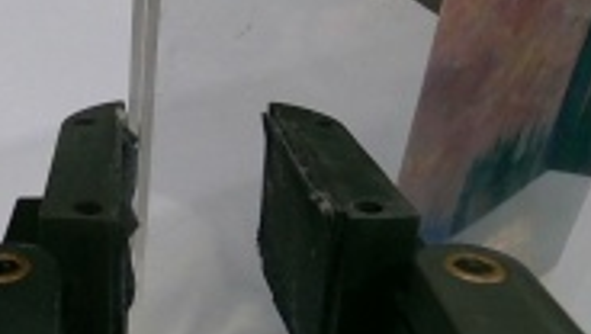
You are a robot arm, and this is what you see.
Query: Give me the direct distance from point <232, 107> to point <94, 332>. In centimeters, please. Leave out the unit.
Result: 4.1
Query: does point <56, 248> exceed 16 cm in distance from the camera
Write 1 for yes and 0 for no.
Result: 0
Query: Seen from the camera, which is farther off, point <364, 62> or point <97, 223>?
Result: point <364, 62>
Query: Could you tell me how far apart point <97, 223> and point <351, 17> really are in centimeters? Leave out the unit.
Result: 6.3
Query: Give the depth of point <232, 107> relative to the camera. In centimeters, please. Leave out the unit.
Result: 10.5
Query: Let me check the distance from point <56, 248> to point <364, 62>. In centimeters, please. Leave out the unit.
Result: 7.4
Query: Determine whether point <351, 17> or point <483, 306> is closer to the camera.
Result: point <483, 306>
